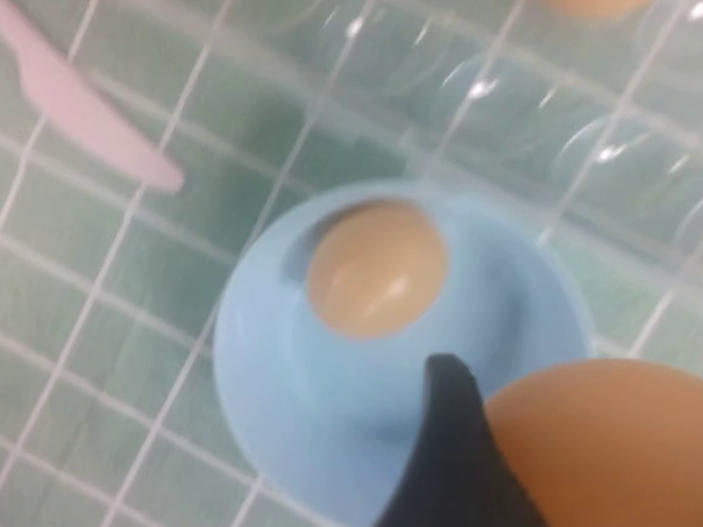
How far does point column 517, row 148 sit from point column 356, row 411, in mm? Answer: About 115 mm.
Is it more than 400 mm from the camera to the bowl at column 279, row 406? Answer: No.
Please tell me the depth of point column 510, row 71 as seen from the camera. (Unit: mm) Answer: About 253 mm.
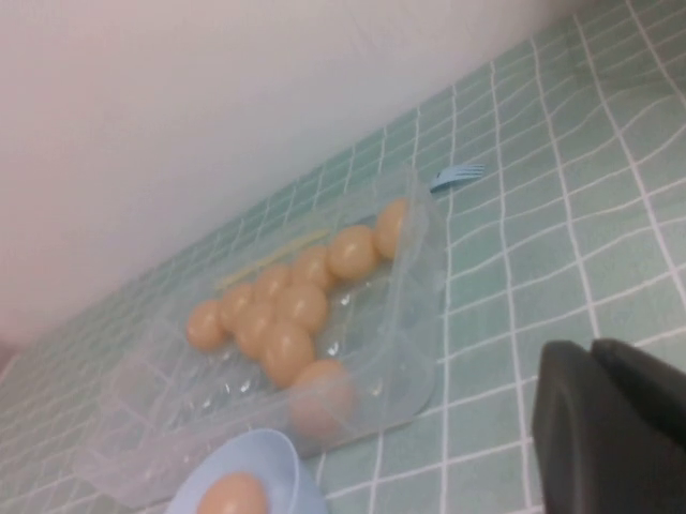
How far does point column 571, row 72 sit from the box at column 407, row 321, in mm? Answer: About 321 mm.
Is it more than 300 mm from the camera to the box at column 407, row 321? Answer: Yes.
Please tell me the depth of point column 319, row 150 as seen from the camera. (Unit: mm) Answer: About 832 mm.
